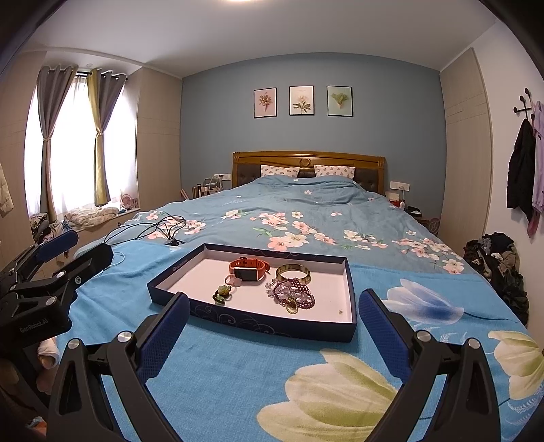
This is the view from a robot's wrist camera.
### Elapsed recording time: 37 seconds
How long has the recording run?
The recording has run for 37 seconds.

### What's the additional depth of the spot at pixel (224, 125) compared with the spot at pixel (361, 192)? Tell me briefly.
Around 0.64 m deeper.

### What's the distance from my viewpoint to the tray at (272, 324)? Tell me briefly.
About 0.23 m from the camera.

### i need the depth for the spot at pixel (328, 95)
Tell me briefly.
1.96 m from the camera.

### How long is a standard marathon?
A standard marathon is about 42.2 kilometres long.

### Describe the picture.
A wide-angle view shows black gripper jaws in front of a shallow tray of bracelets and other small accessories on a floral bed, with curtains, framed pictures and hanging clothes around the room.

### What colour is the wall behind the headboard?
The wall is greyish blue.

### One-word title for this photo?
Bedroom

